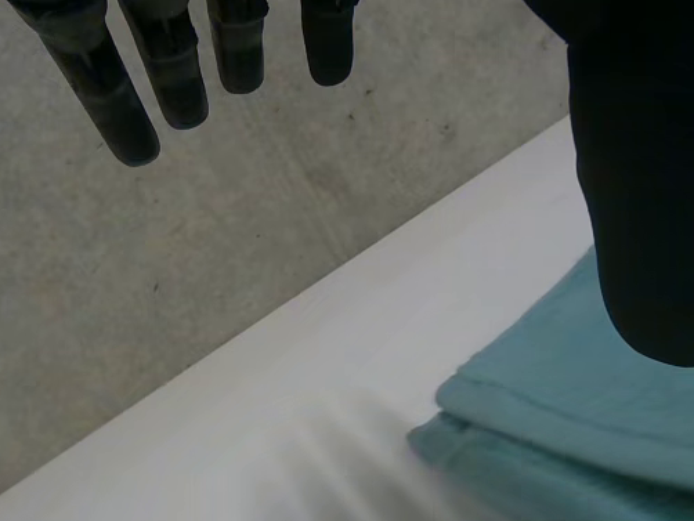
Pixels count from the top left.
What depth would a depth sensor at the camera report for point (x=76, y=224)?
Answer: 0.584 meters
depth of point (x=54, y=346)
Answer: 0.583 meters
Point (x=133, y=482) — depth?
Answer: 0.427 meters
